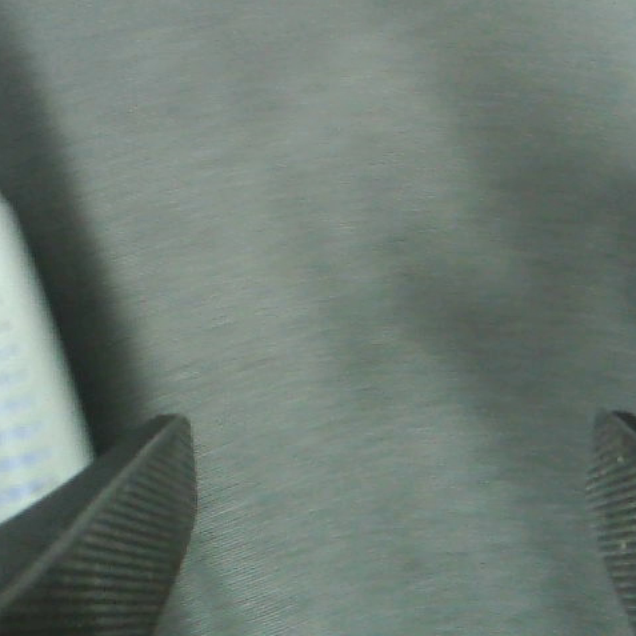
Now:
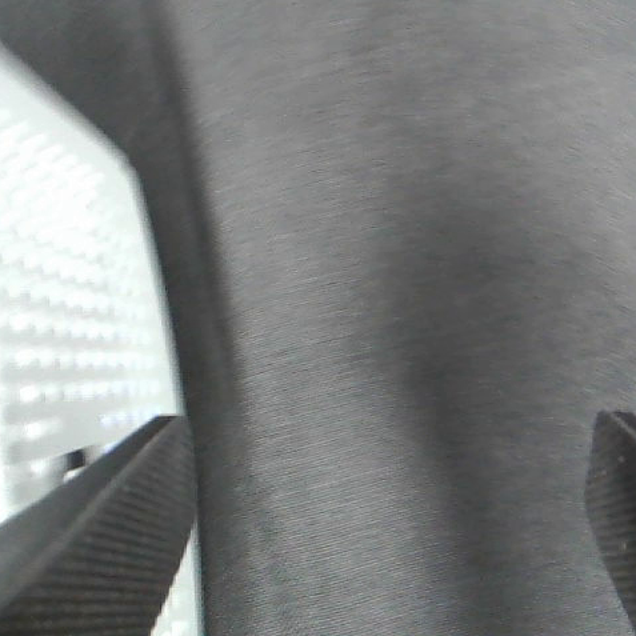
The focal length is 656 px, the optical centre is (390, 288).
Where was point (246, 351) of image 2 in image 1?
[141, 376]
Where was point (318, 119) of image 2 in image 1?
[175, 112]
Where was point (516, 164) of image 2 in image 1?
[392, 119]
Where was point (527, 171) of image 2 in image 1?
[405, 124]
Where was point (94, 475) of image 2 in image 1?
on the gripper
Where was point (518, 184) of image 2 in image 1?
[397, 142]
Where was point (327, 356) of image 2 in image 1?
[222, 369]
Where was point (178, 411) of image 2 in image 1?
[80, 450]
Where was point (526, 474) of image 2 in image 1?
[450, 469]
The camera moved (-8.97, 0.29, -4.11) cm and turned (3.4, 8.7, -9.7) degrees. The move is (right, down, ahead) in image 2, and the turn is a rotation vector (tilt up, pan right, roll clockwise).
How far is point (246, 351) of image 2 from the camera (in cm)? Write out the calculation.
Match in image 1: (141, 376)
Lens distortion: small
Corrected for the turn = (141, 376) rotated by (-3.4, -8.7, 9.7) degrees = (1, 368)
Shift in x = 1 − 246 = -245 px
Pixels from centre = 1 − 390 = -389 px
Depth = (focal length × move right − pixels from centre × move ahead) ÷ shift = (656 × (-8.97) − (-389) × (-4.11)) ÷ (-245) = (-5884.32 − 1598.79) ÷ (-245) = -7483.11 ÷ (-245) = 30.5 cm
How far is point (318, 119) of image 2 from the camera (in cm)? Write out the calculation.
Match in image 1: (175, 112)
Lens distortion: small
Corrected for the turn = (175, 112) rotated by (-3.4, -8.7, 9.7) degrees = (95, 100)
Shift in x = 95 − 318 = -223 px
Pixels from centre = 95 − 390 = -295 px
Depth = (focal length × move right − pixels from centre × move ahead) ÷ shift = (656 × (-8.97) − (-295) × (-4.11)) ÷ (-223) = (-5884.32 − 1212.45) ÷ (-223) = -7096.77 ÷ (-223) = 31.8 cm
